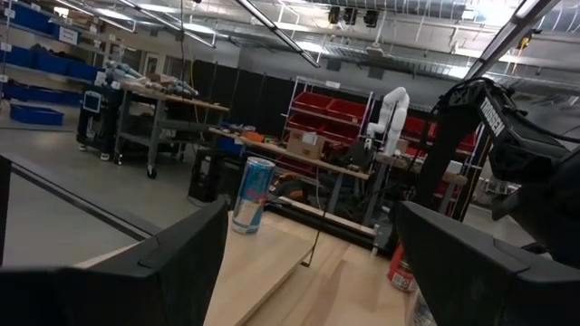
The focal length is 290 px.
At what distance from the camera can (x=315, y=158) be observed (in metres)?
3.073

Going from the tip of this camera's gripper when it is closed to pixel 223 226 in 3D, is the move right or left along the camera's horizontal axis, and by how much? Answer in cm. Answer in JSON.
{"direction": "left", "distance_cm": 3.3}

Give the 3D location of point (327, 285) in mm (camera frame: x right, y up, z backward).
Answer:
(65, -218, -531)

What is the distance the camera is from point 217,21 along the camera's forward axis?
15.754ft

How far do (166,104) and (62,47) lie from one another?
2032mm

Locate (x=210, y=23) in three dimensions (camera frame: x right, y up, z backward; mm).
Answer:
(-1344, 2368, -4838)

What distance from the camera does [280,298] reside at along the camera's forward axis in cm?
45.7

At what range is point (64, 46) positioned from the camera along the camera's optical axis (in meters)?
4.171

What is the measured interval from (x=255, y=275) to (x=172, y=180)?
3.293 m

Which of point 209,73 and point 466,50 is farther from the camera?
point 209,73

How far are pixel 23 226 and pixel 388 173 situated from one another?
2806mm

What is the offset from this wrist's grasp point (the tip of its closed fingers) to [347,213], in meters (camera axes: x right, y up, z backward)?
(0.651, -0.544, -3.376)

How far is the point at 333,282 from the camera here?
0.551 meters

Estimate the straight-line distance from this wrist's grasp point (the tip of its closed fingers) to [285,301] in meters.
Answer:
0.395

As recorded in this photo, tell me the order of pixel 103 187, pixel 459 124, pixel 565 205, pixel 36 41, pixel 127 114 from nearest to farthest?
pixel 565 205 < pixel 459 124 < pixel 103 187 < pixel 127 114 < pixel 36 41

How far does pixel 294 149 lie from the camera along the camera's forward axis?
3136 mm

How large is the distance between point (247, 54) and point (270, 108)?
4.221ft

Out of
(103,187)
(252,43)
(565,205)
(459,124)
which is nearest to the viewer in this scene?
(565,205)

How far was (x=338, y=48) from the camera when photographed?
15.699 feet

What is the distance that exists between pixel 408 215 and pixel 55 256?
80.78 inches

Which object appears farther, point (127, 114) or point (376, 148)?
point (127, 114)

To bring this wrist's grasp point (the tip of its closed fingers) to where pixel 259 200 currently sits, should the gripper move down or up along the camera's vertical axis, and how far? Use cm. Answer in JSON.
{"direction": "down", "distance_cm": 4.4}

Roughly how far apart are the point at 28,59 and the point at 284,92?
3409mm

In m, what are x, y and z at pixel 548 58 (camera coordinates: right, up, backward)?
(3.097, 1.296, -3.503)

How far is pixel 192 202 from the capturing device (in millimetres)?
2969

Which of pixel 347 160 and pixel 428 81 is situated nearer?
pixel 347 160

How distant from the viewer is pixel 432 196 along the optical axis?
0.657m
